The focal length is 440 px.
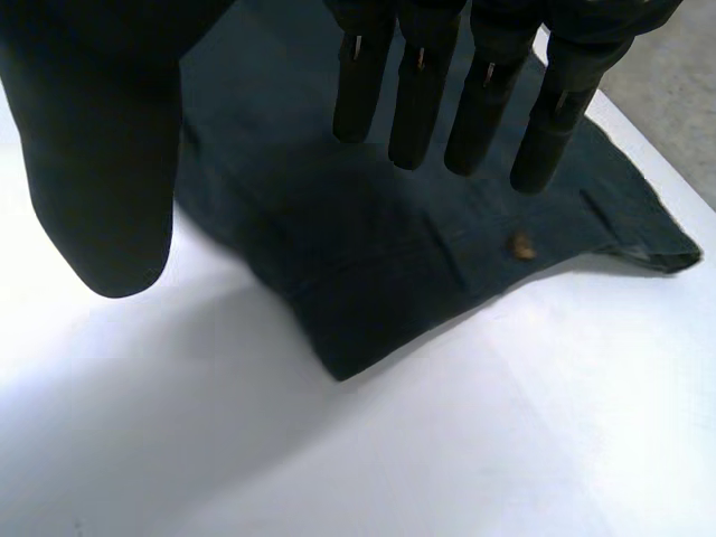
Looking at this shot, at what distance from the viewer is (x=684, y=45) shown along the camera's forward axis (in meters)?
0.554

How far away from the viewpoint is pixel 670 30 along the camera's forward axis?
0.560m

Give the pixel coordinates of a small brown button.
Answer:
[520,247]

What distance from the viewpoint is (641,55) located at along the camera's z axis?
0.591 m

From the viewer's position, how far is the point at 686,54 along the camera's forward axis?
554 millimetres

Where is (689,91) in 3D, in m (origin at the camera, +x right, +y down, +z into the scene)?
(0.431, -0.223, 0.561)

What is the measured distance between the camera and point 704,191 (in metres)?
0.569

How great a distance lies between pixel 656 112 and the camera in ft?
1.943

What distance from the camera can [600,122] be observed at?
574 millimetres

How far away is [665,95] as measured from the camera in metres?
0.580
